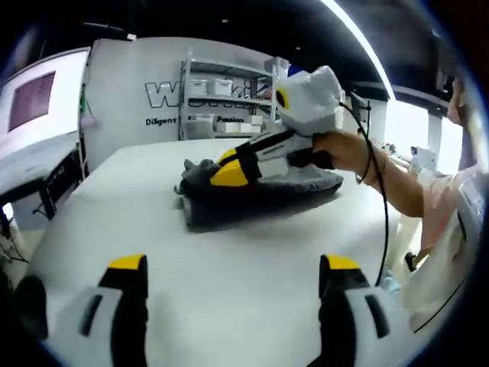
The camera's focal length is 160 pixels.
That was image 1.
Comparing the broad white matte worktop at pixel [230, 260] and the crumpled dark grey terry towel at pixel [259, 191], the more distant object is the crumpled dark grey terry towel.
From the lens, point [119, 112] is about seventy inches away.
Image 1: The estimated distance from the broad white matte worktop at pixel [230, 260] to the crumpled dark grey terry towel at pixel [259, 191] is five inches.
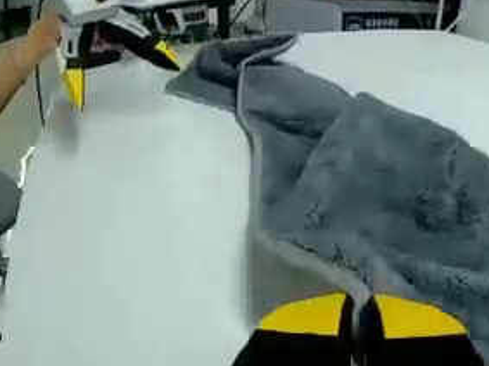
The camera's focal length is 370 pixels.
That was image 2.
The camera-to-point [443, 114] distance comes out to seventeen inches.
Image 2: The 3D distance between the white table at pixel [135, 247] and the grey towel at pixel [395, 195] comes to eight inches.
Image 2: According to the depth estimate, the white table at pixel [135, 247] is ten inches from the camera.
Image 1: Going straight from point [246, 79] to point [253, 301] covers one hundred thirty-six inches.
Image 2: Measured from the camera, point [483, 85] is twenty-one inches away.
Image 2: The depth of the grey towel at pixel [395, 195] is ten inches.
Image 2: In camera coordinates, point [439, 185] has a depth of ten inches.
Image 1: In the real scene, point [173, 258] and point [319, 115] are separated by nine inches, point to point.
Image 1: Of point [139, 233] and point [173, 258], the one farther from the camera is point [139, 233].
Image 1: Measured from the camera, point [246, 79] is one hundred nine inches away.
